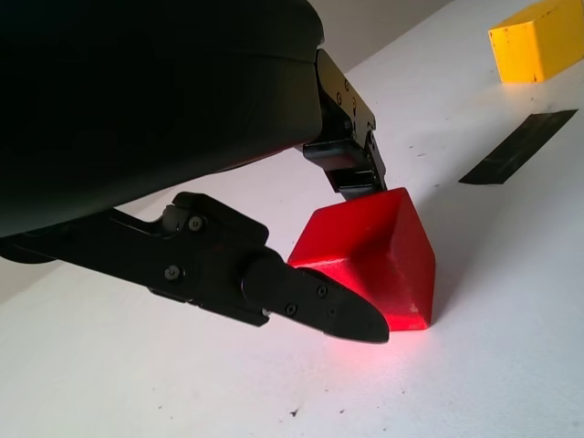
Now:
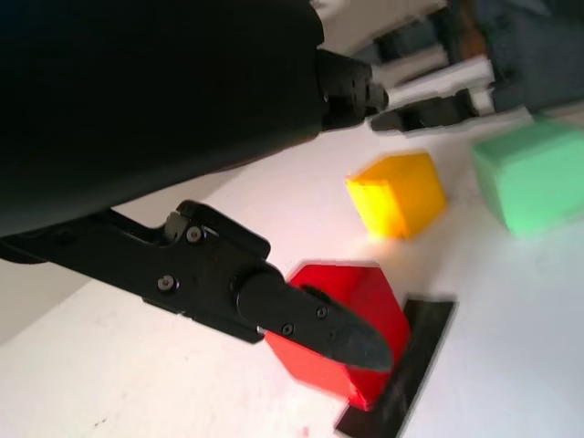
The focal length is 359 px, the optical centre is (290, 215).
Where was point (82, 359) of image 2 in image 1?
[253, 177]
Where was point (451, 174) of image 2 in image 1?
out of view
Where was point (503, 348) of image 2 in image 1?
out of view
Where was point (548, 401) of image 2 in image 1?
out of view
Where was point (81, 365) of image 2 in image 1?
[253, 180]
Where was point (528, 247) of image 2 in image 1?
out of view
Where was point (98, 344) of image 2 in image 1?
[263, 170]
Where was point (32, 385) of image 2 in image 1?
[218, 193]
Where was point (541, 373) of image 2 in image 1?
out of view
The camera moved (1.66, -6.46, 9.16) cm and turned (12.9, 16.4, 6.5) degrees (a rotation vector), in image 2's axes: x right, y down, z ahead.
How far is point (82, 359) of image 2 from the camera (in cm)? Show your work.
Same point in image 1: (253, 177)
Lens distortion: small
With the camera's turn undone = (253, 177) rotated by (-12.9, -16.4, -6.5) degrees = (143, 270)
Shift in y = 270 - 359 = -89 px
Pixels from centre = 270 - 215 = 55 px
Depth = (focal length * move down - pixels from centre * move ahead) / shift = (359 * (-6.46) - 55 * 9.16) / (-89) = (-2319.14 - 503.8) / (-89) = -2822.94 / (-89) = 31.7 cm
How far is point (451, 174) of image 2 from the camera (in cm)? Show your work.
Same point in image 1: out of view, so can't triangulate
Estimated depth ~ 27.7 cm
